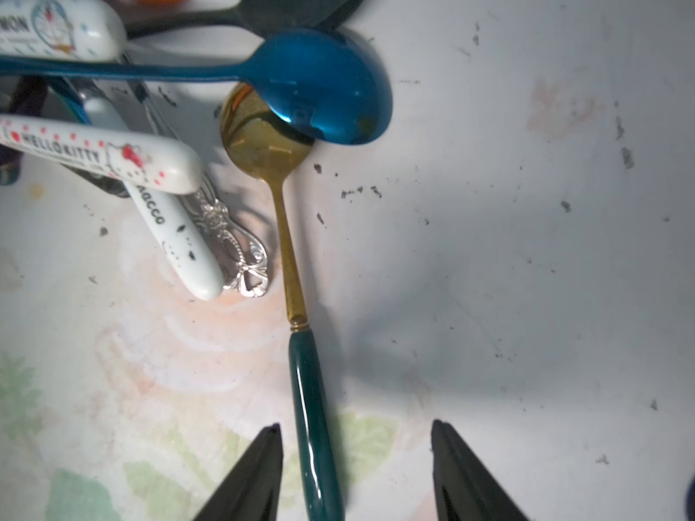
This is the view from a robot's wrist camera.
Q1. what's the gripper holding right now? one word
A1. Nothing

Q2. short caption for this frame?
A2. Assorted spoons on a worn, pale surface

Q3. Tell me the distance from the camera to the dark green handle at (x=312, y=407). (in inches)
A3. The depth of the dark green handle at (x=312, y=407) is 4.7 in.

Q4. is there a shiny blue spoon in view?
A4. Yes, there's a shiny blue spoon near the top.

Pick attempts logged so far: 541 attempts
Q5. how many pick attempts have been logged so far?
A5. 541 pick attempts have been logged so far.

